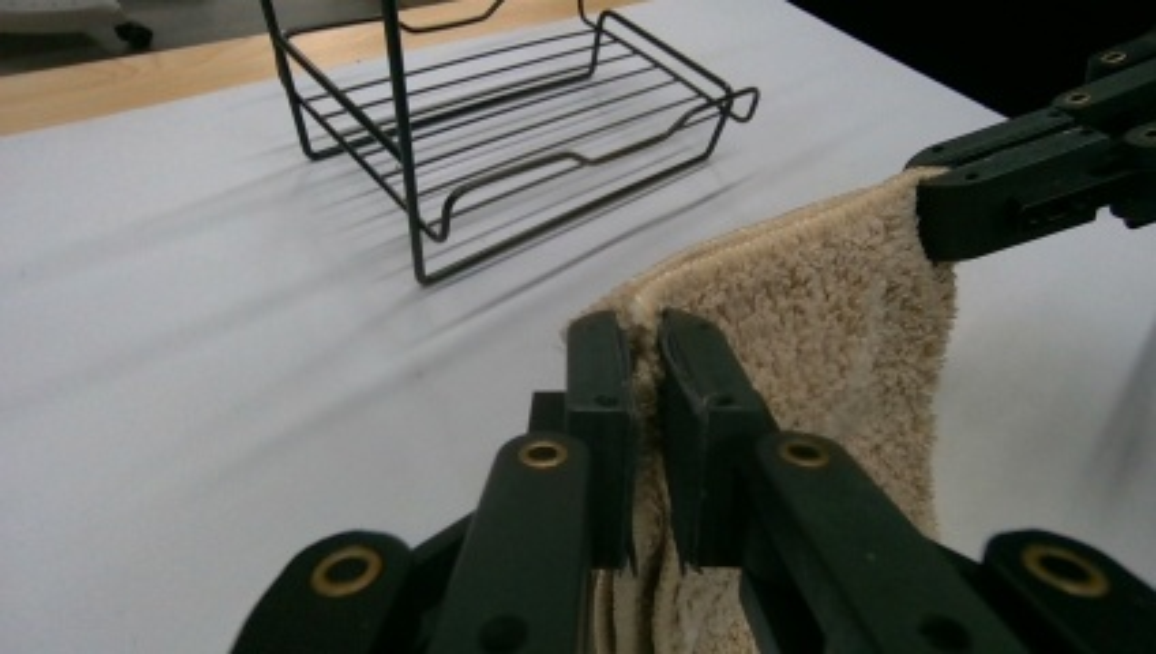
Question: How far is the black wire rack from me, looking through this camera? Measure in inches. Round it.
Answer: 13

